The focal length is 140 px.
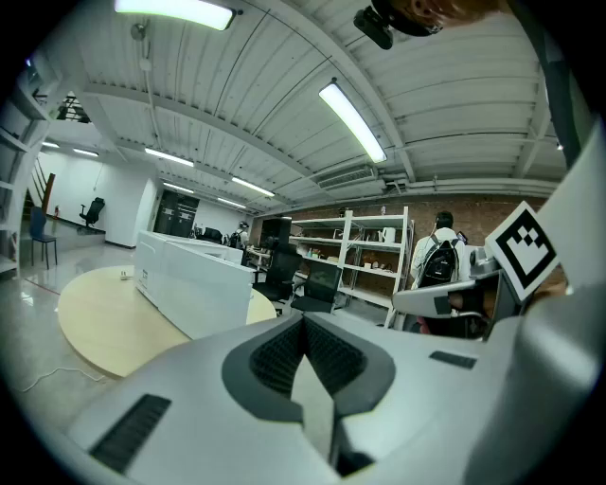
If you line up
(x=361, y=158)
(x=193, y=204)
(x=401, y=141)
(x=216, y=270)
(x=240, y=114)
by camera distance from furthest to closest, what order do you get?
(x=193, y=204) → (x=361, y=158) → (x=240, y=114) → (x=401, y=141) → (x=216, y=270)

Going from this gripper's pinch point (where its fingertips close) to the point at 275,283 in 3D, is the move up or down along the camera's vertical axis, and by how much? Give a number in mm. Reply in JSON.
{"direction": "down", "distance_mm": 583}

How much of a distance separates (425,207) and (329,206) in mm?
2384

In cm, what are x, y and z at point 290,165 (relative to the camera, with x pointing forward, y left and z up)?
(268.0, 22.9, 153.9)

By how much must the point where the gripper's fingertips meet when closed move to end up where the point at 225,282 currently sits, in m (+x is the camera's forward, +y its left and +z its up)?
(0.182, 0.177, -0.039)

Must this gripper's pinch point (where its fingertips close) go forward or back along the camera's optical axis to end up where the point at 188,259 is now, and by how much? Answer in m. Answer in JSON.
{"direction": "forward", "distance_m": 0.196}

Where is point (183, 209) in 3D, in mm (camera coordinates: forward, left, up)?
(4066, 4089, 1100)

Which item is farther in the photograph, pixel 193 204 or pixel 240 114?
pixel 193 204

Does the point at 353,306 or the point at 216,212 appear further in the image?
the point at 216,212

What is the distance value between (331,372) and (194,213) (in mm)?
5787

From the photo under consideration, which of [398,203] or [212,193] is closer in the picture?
[398,203]

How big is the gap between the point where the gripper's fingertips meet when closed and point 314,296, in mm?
2046

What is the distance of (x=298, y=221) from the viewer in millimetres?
3676

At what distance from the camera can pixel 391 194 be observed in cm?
252.8

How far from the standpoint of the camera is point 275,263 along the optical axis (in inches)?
86.91

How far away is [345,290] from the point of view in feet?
7.396

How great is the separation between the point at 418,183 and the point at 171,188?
6734 mm

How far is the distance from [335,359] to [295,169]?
3.132 m

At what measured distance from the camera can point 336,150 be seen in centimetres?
220.9

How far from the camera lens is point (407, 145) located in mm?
1490

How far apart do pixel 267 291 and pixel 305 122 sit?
2454 mm

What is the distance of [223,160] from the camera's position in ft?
9.911

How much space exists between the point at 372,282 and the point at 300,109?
3.108 meters

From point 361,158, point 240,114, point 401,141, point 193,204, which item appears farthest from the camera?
point 193,204

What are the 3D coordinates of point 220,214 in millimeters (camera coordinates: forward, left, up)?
(4814, 2995, 996)

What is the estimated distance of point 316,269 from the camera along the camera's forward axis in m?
2.172

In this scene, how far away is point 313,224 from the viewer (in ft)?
11.497
